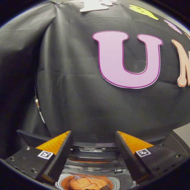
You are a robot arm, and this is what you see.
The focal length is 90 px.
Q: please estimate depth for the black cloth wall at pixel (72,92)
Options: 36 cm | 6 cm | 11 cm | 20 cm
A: 36 cm
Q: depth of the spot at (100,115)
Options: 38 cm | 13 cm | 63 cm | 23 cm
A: 38 cm
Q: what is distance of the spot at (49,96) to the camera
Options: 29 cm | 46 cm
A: 29 cm
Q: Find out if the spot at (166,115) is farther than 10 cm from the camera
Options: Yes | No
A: Yes
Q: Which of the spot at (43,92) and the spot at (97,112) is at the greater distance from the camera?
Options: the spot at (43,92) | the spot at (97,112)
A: the spot at (97,112)
